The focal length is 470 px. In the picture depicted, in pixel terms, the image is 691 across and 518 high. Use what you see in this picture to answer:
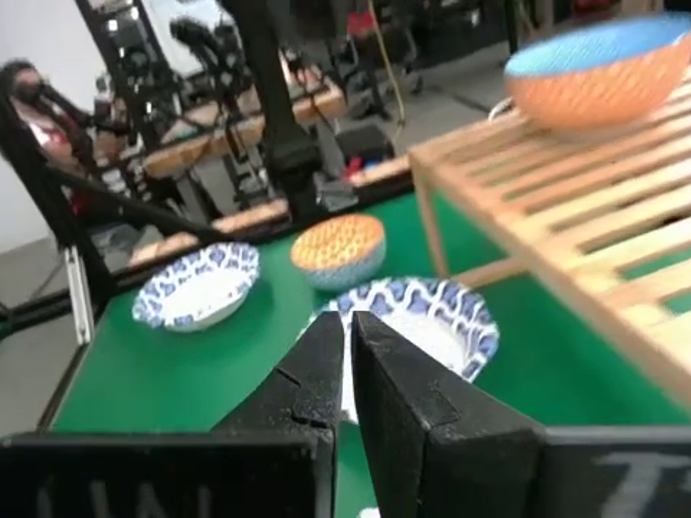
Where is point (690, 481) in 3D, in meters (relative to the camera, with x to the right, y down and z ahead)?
(0.027, 0.017, 0.038)

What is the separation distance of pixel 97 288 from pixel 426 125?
328.0cm

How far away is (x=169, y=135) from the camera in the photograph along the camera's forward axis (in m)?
1.930

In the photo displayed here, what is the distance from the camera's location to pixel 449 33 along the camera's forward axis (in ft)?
14.979

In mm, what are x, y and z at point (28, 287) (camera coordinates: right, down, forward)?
(-2185, 193, 3059)

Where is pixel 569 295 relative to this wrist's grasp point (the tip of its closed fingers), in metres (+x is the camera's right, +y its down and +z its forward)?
(0.104, -0.001, 0.122)

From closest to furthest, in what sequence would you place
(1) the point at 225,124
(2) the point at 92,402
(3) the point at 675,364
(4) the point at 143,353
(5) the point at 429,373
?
(5) the point at 429,373
(3) the point at 675,364
(2) the point at 92,402
(4) the point at 143,353
(1) the point at 225,124

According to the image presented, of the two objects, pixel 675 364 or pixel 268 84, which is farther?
pixel 268 84

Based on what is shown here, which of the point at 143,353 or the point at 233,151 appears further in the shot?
the point at 233,151

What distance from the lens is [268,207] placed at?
0.850 m

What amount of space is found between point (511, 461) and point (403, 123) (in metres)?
4.015

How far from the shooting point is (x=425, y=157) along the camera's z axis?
0.416 m

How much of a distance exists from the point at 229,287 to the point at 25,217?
3.898 m

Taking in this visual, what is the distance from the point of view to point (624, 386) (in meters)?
0.366

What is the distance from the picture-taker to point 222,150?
1.702m

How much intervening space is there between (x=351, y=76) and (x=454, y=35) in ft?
3.459

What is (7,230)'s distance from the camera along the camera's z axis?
11.931 feet

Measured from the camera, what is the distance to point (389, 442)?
7.8 centimetres

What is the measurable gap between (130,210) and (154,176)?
1.117 m

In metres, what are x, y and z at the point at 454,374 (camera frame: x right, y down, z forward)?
(0.017, 0.018, 0.076)

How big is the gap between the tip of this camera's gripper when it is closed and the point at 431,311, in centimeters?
37.3

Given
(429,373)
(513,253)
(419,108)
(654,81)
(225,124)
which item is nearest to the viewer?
(429,373)

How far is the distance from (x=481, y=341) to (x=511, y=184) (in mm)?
131

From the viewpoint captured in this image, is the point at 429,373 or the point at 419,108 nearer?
the point at 429,373

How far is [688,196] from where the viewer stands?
256 millimetres

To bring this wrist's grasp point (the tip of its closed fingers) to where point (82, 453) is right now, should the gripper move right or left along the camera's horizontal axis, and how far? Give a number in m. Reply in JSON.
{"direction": "left", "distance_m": 0.022}

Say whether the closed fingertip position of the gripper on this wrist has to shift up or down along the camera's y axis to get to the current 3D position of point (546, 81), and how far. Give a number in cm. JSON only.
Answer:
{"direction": "up", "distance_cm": 13.9}
